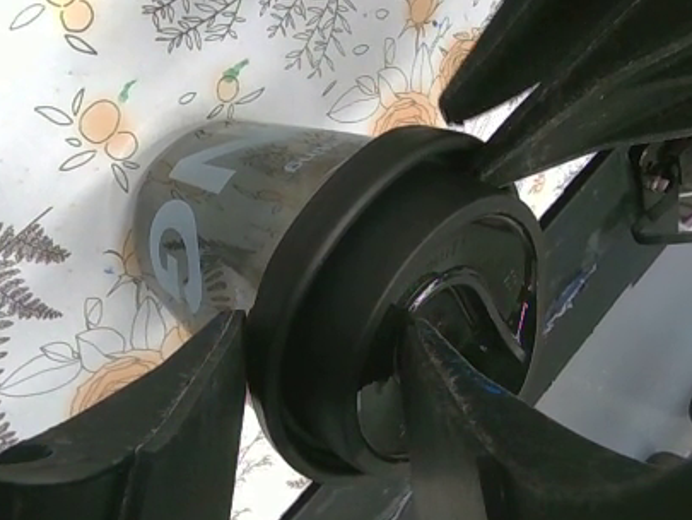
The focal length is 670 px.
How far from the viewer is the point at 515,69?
14.3cm

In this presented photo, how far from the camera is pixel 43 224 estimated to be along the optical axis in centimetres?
18.9

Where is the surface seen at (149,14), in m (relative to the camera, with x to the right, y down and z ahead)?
(-0.056, -0.070, 0.188)

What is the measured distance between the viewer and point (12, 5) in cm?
16.4

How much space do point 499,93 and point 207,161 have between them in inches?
3.21

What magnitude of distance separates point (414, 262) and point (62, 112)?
0.370ft

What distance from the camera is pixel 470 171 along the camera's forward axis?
148 millimetres

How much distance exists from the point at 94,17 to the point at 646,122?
142 millimetres

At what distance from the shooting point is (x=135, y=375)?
0.228 m

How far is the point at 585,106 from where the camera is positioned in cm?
13.3

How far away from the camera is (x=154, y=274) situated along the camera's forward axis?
7.75 inches

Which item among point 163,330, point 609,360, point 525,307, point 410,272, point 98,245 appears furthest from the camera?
point 609,360

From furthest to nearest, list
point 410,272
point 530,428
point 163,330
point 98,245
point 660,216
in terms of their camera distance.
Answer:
1. point 660,216
2. point 163,330
3. point 98,245
4. point 410,272
5. point 530,428

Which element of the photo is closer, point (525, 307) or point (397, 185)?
point (397, 185)

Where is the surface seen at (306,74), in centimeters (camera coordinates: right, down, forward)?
(-1.4, -6.4, 23.2)

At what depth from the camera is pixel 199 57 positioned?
20.2 centimetres

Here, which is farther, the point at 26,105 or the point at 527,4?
the point at 26,105

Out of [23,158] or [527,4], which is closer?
[527,4]

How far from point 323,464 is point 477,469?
0.084 meters

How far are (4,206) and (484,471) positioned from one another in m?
0.158

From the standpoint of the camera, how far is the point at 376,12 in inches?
9.55

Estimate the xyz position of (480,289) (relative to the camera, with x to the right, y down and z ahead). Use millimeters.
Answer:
(31, 7, 155)

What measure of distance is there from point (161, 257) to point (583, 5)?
12.5cm
